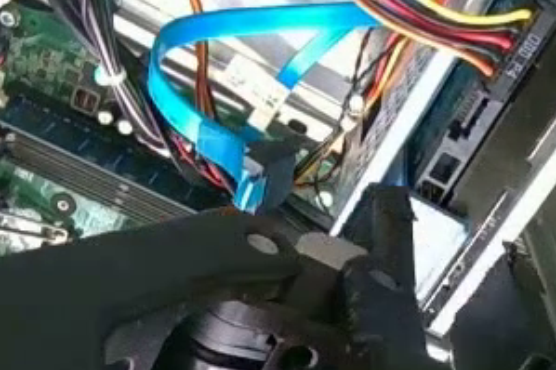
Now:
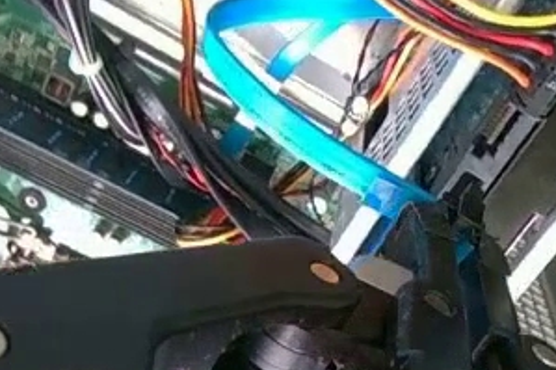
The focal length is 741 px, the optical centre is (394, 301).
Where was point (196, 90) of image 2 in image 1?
[210, 96]
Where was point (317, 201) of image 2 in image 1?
[322, 193]
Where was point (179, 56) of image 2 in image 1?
[194, 67]
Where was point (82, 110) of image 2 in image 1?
[108, 119]
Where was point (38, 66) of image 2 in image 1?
[66, 80]
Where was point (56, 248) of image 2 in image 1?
hidden
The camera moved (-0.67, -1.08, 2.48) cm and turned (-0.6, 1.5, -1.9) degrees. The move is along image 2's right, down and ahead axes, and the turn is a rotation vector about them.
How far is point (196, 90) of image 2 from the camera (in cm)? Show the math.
Match in image 1: (210, 96)
Lens distortion: small
Without the rotation = (210, 96) rotated by (0.6, -1.5, 1.9) degrees = (196, 80)
Parallax in y = 80 − 90 = -10 px
Pixels from centre = 80 − 301 = -221 px
Depth = (focal length × move down − pixels from centre × move ahead) / parallax = (741 × (-1.08) − (-221) × 2.48) / (-10) = (-800.28 − (-548.08)) / (-10) = -252.2 / (-10) = 25.2 cm
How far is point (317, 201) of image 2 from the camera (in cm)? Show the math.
Match in image 1: (322, 193)
Lens distortion: small
Without the rotation = (322, 193) rotated by (0.6, -1.5, 1.9) degrees = (306, 182)
Parallax in y = 182 − 201 = -19 px
Pixels from centre = 182 − 301 = -119 px
Depth = (focal length × move down − pixels from centre × move ahead) / parallax = (741 × (-1.08) − (-119) × 2.48) / (-19) = (-800.28 − (-295.12)) / (-19) = -505.16 / (-19) = 26.6 cm
